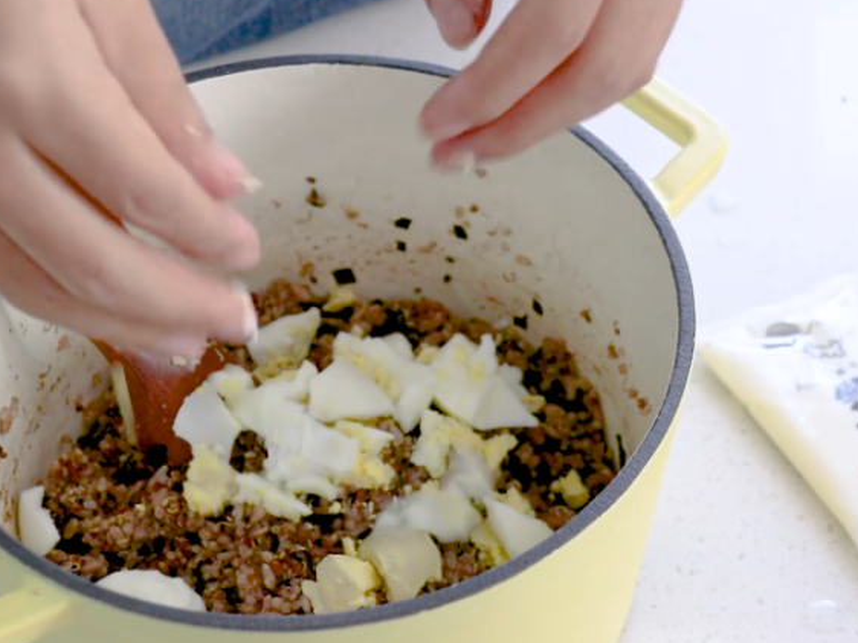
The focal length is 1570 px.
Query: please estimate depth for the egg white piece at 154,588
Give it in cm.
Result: Approx. 46.8cm
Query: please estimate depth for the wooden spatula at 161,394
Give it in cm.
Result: Approx. 52.0cm
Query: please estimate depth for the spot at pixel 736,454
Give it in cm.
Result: Approx. 54.4cm
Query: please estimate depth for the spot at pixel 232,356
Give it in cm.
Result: Approx. 55.6cm
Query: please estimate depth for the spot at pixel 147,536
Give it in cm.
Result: Approx. 50.1cm
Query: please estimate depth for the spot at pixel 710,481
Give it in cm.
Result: Approx. 53.6cm
